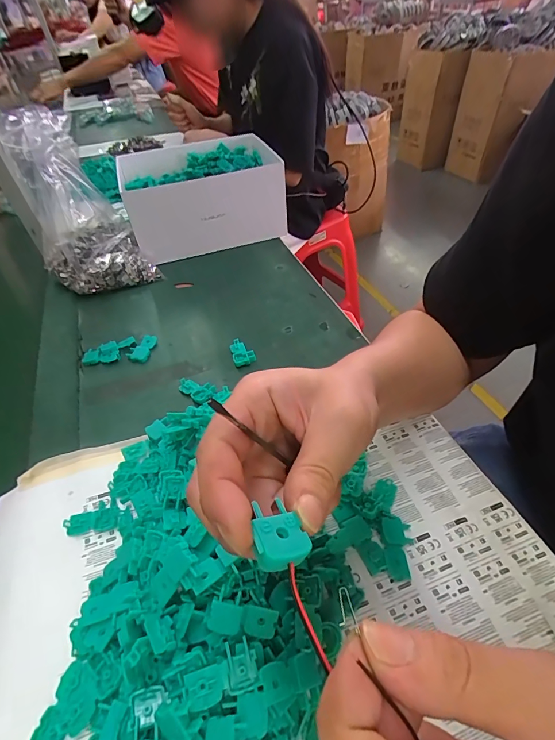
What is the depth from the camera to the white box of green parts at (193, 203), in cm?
66.6
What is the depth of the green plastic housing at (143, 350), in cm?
47.5
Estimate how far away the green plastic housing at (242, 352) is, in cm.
45.9
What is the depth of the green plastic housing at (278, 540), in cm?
14.2
